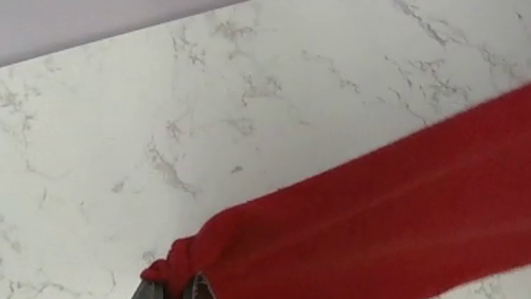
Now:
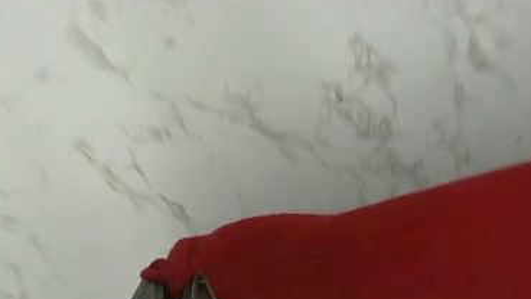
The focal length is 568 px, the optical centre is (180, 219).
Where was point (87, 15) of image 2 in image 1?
[163, 135]
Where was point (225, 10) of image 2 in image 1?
[289, 145]
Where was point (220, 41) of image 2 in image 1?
[282, 173]
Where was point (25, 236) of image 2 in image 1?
out of view
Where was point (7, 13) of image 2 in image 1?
[91, 126]
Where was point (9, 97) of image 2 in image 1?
[86, 203]
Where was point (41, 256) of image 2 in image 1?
out of view
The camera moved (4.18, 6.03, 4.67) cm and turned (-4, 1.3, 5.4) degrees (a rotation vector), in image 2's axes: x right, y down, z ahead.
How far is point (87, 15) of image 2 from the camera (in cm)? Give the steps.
In image 1: (163, 135)
Lens distortion: small
Without the rotation = (163, 135) rotated by (4, -1.3, -5.4) degrees = (140, 97)
Parallax in y = 97 - 15 = 82 px
Pixels from centre = 97 - 219 = -122 px
Depth = (focal length * move down - pixels from centre * move ahead) / parallax = (568 * 6.03 - (-122) * 4.67) / 82 = (3425.04 - (-569.74)) / 82 = 3994.78 / 82 = 48.7 cm
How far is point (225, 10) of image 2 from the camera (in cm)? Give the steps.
In image 1: (289, 145)
Lens distortion: small
Without the rotation = (289, 145) rotated by (4, -1.3, -5.4) degrees = (268, 95)
Parallax in y = 95 - 10 = 85 px
Pixels from centre = 95 - 219 = -124 px
Depth = (focal length * move down - pixels from centre * move ahead) / parallax = (568 * 6.03 - (-124) * 4.67) / 85 = (3425.04 - (-579.08)) / 85 = 4004.12 / 85 = 47.1 cm
